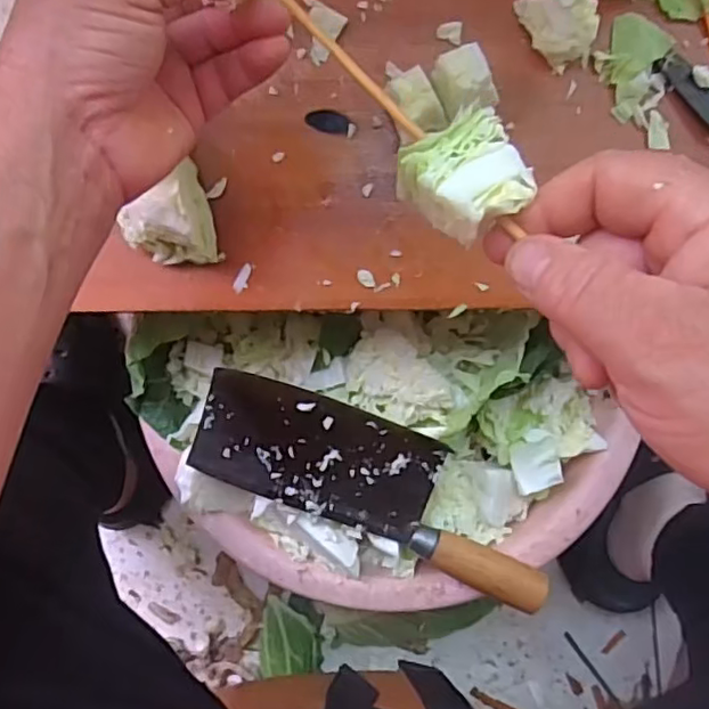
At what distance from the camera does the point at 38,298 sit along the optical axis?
0.231m

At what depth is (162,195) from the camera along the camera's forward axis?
368 mm

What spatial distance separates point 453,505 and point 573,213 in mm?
352

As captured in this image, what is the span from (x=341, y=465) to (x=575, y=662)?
36.7 centimetres

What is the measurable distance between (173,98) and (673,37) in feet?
0.954

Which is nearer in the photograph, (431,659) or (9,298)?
(9,298)

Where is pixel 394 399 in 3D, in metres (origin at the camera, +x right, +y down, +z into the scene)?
(0.029, 0.032, 0.481)

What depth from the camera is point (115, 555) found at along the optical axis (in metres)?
0.681

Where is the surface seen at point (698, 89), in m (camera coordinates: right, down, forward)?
(0.198, -0.152, 0.391)

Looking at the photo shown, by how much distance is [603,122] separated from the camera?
1.314 ft

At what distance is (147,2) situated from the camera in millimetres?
233

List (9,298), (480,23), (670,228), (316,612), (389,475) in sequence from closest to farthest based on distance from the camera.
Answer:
1. (670,228)
2. (9,298)
3. (480,23)
4. (389,475)
5. (316,612)

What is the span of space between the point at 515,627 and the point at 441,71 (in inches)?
20.82

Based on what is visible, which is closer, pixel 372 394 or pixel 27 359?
pixel 27 359

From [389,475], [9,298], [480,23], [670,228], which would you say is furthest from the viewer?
[389,475]

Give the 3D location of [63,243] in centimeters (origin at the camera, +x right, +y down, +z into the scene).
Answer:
(-10.2, -3.9, 23.7)

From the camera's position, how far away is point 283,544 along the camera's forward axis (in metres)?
0.517

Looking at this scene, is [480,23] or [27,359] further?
[480,23]

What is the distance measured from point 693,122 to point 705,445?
29.9 cm

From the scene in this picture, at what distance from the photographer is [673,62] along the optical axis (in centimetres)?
39.2

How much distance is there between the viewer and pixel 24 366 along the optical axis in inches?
9.12

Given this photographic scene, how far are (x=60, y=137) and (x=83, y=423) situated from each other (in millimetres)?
412

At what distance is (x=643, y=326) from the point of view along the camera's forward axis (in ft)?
0.550
